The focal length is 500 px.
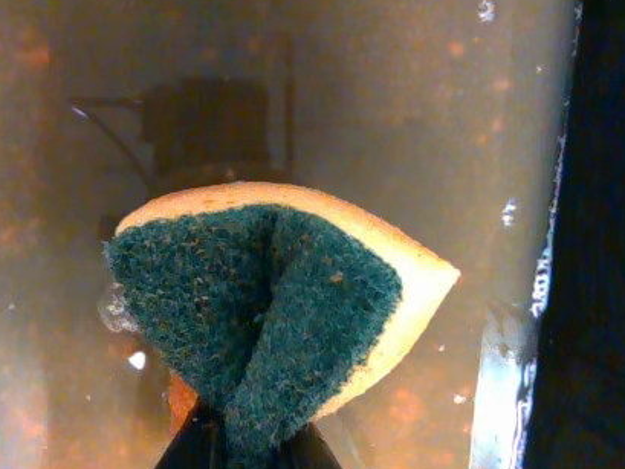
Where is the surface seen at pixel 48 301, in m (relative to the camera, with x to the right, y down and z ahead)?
(-0.066, 0.017, 0.117)

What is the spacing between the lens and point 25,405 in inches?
4.78

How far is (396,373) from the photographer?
140mm

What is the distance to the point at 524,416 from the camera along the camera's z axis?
15.3 centimetres

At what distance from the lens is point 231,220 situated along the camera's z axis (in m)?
0.09

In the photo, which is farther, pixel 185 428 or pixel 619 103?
pixel 619 103

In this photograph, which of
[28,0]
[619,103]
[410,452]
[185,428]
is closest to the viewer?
[185,428]

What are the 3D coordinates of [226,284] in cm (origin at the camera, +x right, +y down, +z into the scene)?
(-1.5, 0.9, 8.4)

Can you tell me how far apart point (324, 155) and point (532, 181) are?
56mm

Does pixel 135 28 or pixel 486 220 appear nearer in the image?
pixel 135 28

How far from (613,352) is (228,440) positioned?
0.336 feet

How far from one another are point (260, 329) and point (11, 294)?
0.240 ft

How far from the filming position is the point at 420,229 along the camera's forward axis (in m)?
0.13

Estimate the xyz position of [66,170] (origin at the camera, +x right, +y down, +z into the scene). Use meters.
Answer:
(-0.058, -0.015, 0.111)

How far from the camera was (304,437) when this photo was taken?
73 millimetres

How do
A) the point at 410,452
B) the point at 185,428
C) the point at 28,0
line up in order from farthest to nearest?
1. the point at 410,452
2. the point at 28,0
3. the point at 185,428

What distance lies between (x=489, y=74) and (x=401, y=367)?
0.08 m

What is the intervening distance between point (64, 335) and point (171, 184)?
0.05m

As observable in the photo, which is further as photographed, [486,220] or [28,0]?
[486,220]

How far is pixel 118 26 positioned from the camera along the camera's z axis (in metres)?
0.11

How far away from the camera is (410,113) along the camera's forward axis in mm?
126

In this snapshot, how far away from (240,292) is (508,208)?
83 mm

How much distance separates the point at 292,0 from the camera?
114mm
